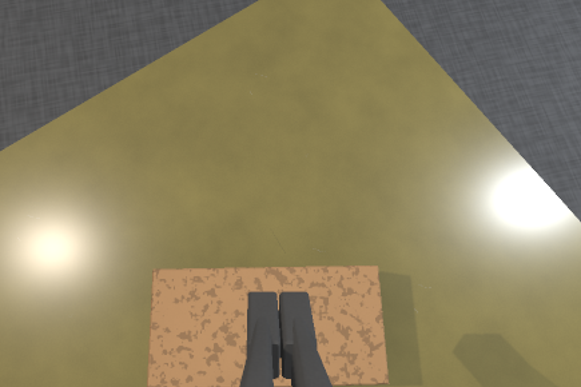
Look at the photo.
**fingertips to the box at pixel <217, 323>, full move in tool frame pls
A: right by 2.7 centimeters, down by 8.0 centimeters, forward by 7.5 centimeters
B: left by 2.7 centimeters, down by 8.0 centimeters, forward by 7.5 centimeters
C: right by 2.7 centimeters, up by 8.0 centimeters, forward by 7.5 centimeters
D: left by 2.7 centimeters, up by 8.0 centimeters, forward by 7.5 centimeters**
B: left by 2.7 centimeters, down by 8.0 centimeters, forward by 7.5 centimeters

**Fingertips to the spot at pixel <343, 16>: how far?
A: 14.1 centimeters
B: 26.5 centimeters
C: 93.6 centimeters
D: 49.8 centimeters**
B: 26.5 centimeters

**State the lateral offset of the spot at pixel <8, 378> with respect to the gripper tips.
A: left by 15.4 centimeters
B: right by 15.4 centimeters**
A: left by 15.4 centimeters

